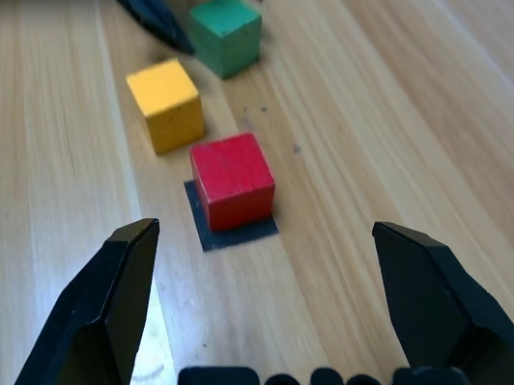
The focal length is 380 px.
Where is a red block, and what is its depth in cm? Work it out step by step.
Location: (231, 179)
Edge pixels: (223, 139), (246, 223)
Size in pixels = sqrt((246 - 223)**2 + (223 - 139)**2) = 87 px
Real size ~ 5.3 cm
Depth = focal length * real size / size in pixels = 380 * 5.3 / 87 = 23.1 cm
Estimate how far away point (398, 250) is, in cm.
11.3
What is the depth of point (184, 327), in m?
0.212
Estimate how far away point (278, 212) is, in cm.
25.0
